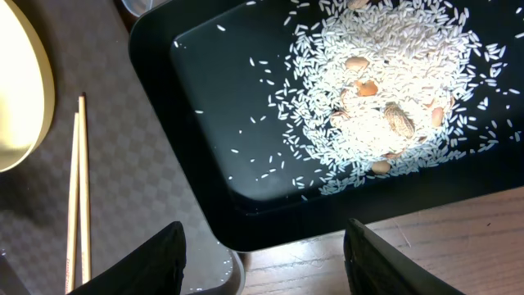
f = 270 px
(1) Describe the move, relative to the hand, that would put the fingertips at the yellow plate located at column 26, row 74. (in centimeters) No need to be exact.
Solution: left 22, up 3, forward 17
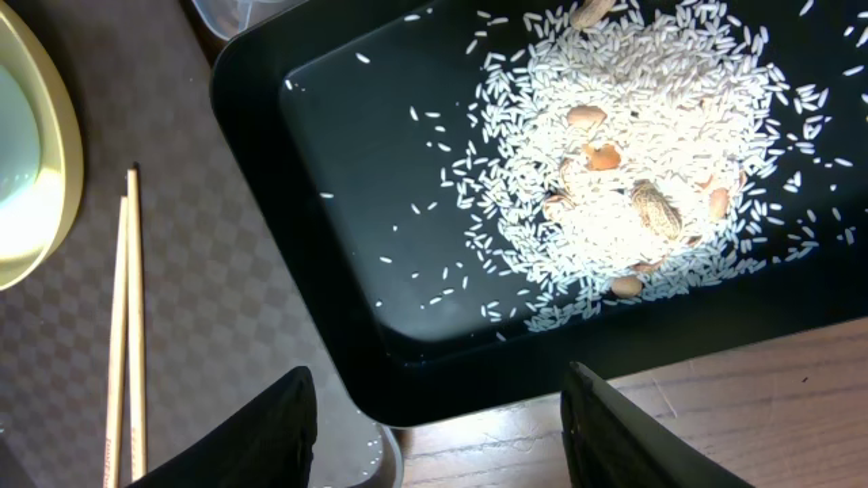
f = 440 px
(2) Describe the move, relative to the hand, that would put the fingertips at the black tray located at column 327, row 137. (in centimeters) No need to be exact.
Solution: left 5, up 3, forward 15
